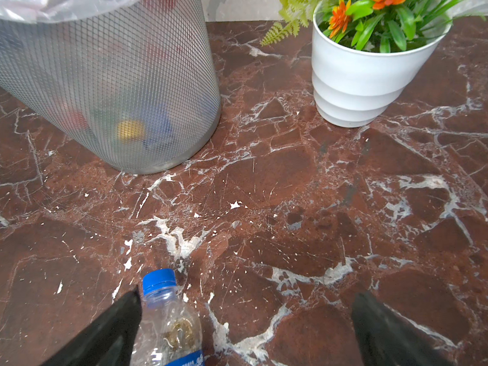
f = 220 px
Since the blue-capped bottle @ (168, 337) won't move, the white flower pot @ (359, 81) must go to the left in the image to meet it.
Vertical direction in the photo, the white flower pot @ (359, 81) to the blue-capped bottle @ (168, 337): down.
